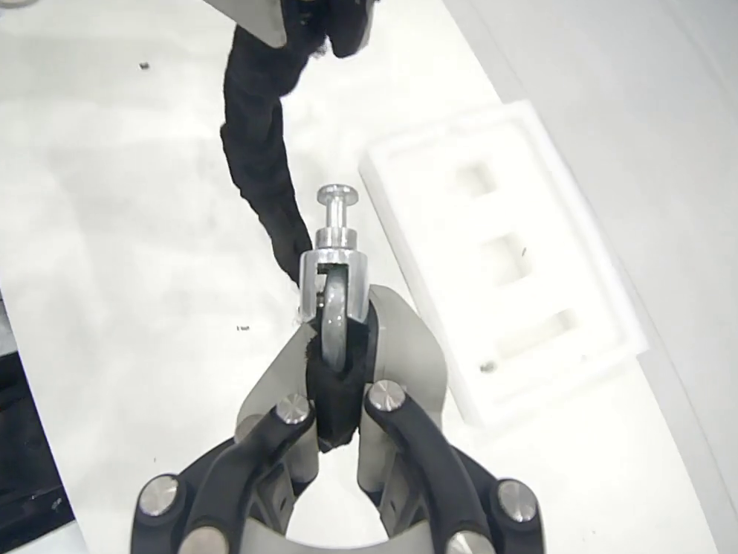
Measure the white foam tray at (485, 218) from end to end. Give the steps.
Actual size: about 31.6 cm
Edges: (447, 122), (560, 394)
Apparent size = sqrt((560 - 447)^2 + (394 - 122)^2) = 295 px
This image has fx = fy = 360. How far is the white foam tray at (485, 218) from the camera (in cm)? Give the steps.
Depth = focal length * actual size / apparent size = 360 * 31.6 / 295 = 38.6 cm
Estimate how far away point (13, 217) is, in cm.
35.6
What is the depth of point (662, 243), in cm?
114.5
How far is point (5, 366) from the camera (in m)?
0.583
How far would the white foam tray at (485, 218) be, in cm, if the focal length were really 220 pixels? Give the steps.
Depth = focal length * actual size / apparent size = 220 * 31.6 / 295 = 23.6 cm
